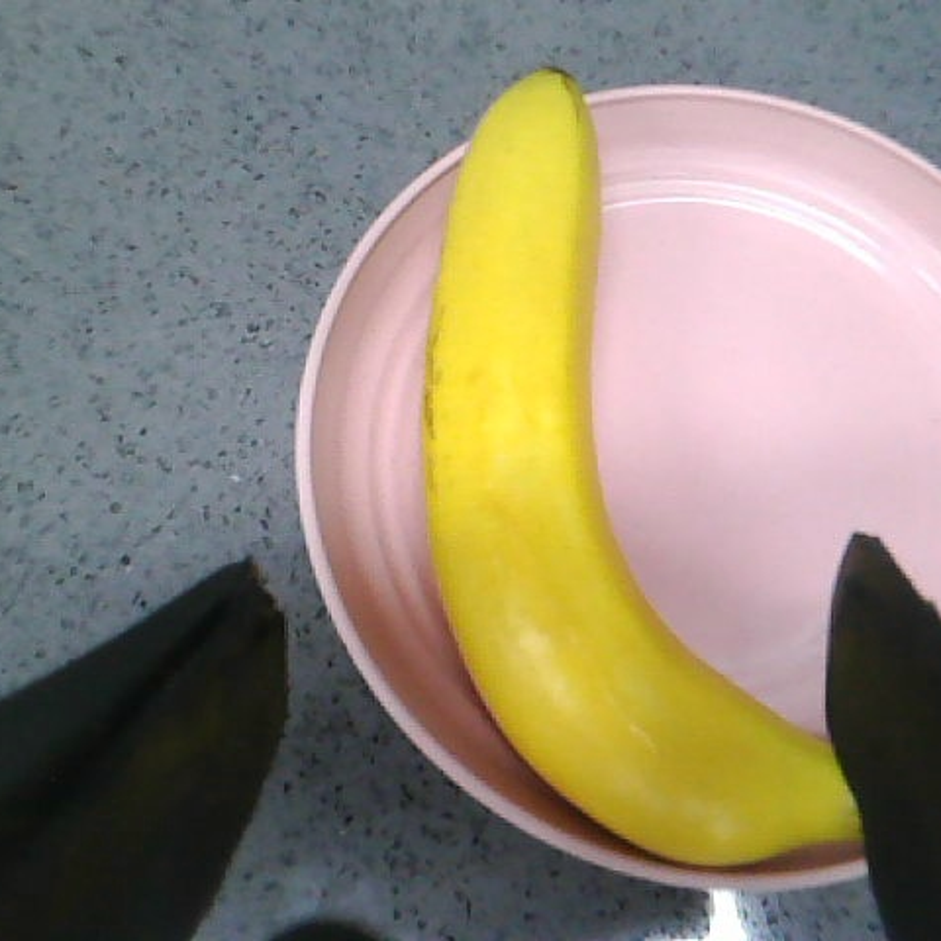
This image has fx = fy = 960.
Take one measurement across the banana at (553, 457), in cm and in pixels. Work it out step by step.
Real span ≈ 15.7 cm
Endpoints: (453, 196), (709, 864)
Apparent span = sqrt((709 - 453)^2 + (864 - 196)^2) = 715 px
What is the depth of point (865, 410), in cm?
25.6
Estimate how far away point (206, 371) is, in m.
0.249
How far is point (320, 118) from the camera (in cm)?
28.1
